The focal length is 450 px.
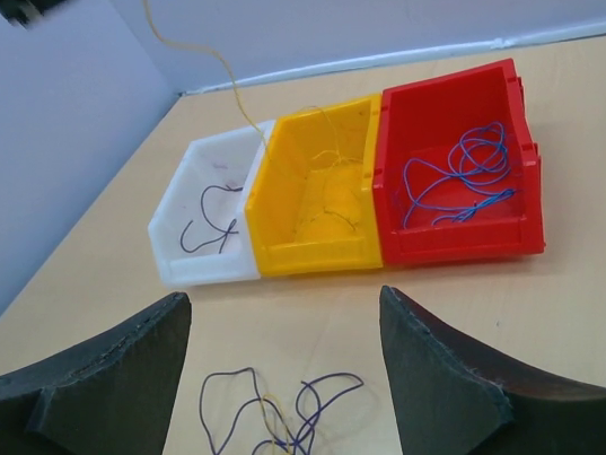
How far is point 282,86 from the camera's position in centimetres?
71.9

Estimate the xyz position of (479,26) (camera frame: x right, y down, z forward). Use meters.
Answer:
(0.220, -0.252, 0.565)

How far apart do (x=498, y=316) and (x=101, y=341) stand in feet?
0.99

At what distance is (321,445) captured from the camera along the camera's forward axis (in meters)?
0.32

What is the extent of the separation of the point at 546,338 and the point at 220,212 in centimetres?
37.6

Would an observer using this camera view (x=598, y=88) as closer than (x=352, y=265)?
No

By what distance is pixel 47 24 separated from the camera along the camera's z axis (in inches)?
27.44

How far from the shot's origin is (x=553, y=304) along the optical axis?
317 mm

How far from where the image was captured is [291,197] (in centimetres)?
48.1

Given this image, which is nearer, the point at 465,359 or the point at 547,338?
the point at 465,359

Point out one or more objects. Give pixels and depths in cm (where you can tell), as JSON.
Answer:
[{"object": "yellow bin", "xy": [314, 184], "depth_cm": 51.2}, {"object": "dark wire", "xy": [203, 206]}]

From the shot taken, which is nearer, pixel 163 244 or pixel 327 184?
pixel 163 244

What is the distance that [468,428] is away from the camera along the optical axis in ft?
0.23

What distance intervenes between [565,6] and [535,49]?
2.09 inches

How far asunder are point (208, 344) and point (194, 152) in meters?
0.23

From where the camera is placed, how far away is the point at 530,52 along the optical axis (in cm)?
51.8

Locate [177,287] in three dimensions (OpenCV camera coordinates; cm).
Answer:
(-14.2, 6.8, 50.2)

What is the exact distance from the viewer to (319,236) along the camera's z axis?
1.491ft
